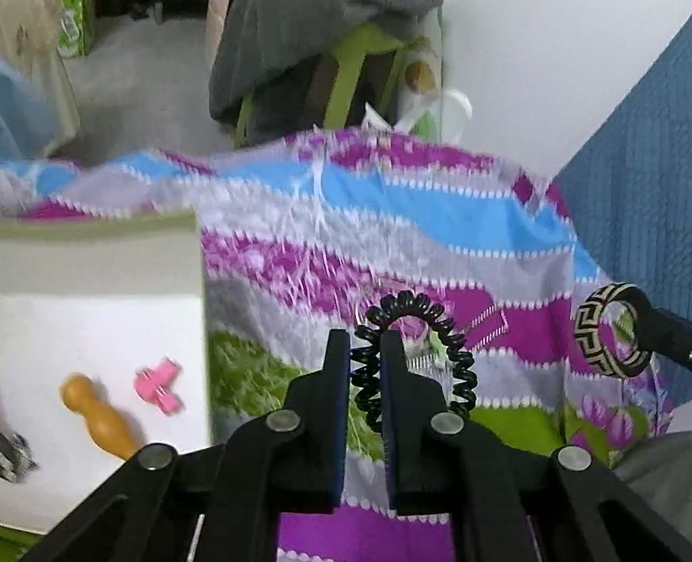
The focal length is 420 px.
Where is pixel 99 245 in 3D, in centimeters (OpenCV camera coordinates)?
(-15.0, -1.8, 21.9)

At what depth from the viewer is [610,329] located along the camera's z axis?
389mm

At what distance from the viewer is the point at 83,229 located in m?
0.20

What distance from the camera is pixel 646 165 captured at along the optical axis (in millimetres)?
368

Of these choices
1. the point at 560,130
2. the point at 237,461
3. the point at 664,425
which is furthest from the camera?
the point at 560,130

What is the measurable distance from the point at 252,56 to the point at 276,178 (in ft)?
1.46

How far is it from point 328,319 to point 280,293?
4.5cm

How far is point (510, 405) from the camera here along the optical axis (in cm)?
32.4

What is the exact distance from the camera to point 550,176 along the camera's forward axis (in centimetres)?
59.0

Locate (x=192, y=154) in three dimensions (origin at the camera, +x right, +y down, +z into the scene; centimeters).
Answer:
(-37.5, -29.8, 92.0)

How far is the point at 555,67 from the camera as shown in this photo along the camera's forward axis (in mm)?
524

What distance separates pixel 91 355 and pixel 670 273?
55.6 centimetres

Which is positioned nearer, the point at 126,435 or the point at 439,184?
the point at 126,435

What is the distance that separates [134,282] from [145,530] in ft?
0.83

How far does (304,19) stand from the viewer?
56.8 cm

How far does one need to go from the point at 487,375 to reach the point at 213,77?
2.719ft

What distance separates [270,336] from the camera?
29.3 centimetres

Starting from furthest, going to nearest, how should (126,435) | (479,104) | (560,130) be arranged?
1. (479,104)
2. (560,130)
3. (126,435)

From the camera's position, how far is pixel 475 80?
725 millimetres

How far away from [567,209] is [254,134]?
69.0cm

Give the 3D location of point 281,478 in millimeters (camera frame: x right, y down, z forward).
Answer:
(-12, 36, 68)

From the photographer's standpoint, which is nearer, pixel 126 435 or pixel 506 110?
pixel 126 435

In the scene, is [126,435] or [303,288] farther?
[303,288]
